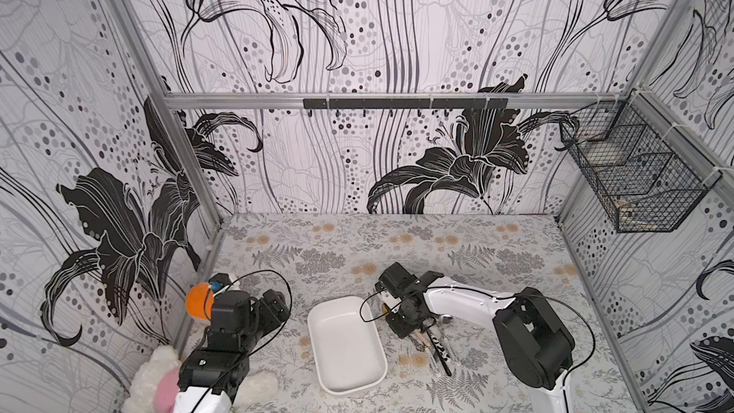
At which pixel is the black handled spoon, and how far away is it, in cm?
(447, 369), 90.0 cm
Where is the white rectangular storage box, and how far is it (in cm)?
(348, 345), 94.0 cm
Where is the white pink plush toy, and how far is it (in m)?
(157, 381), 0.785 m
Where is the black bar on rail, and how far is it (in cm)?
(309, 103), 92.3 cm
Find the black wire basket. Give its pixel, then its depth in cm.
(636, 162), 91.1 cm
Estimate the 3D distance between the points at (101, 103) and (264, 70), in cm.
35.7
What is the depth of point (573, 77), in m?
0.919
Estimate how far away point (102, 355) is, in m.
0.760
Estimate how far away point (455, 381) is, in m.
0.885
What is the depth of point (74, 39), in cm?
67.4
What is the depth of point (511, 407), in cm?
84.4
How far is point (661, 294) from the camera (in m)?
0.859
